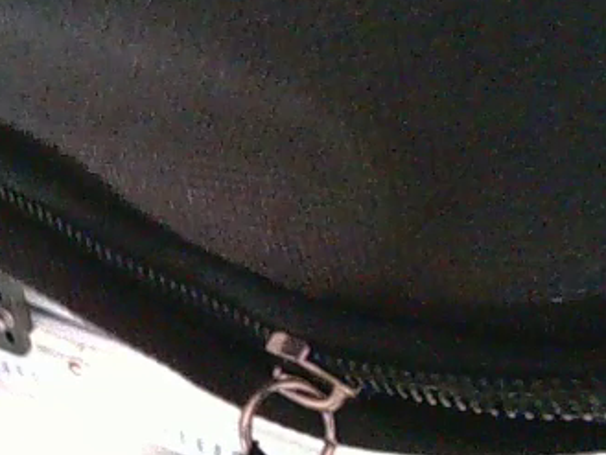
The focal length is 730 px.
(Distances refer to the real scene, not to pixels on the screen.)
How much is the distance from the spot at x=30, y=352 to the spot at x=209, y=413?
4.5 in
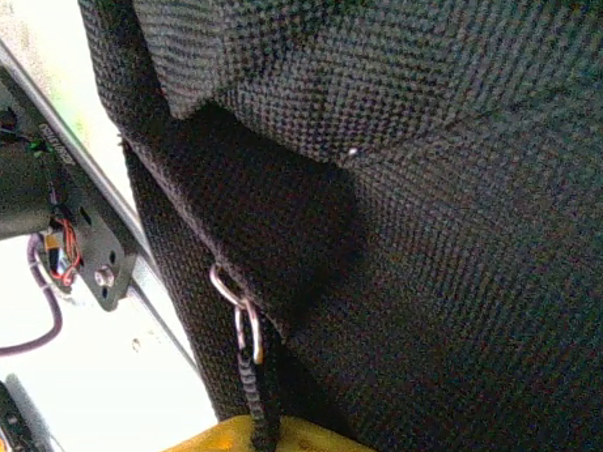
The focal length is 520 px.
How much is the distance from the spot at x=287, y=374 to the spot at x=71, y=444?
20.3 in
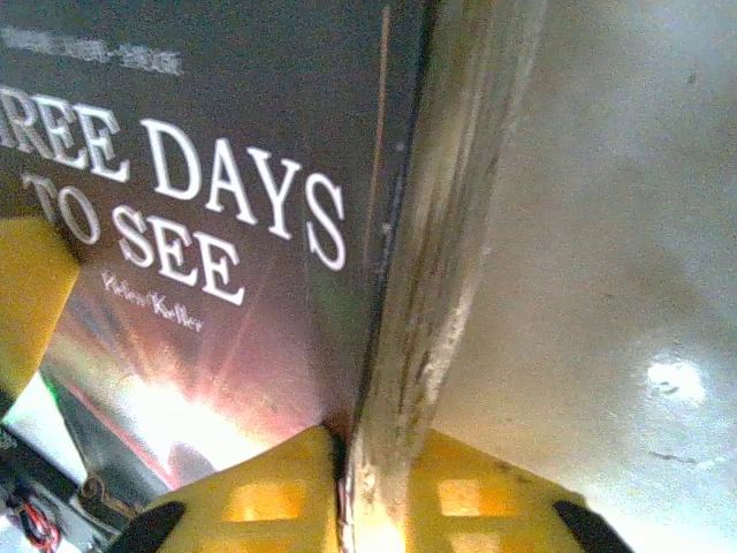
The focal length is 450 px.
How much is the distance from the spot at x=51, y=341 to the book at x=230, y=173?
4.5 in
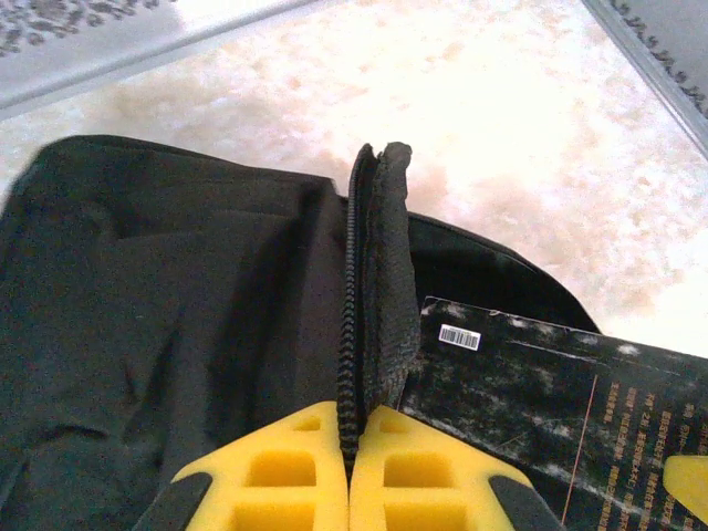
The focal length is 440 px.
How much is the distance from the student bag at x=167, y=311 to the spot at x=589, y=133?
18.2 in
